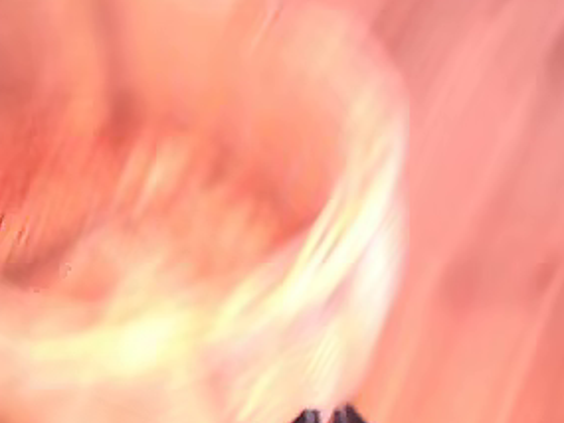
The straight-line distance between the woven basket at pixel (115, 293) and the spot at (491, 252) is 16.4 centimeters.
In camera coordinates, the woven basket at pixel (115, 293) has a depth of 37.6 centimeters.
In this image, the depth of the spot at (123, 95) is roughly 42.0 centimeters.
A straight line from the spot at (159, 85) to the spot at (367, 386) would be 16.4 centimeters long.
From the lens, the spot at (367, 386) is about 35.8 centimeters away.
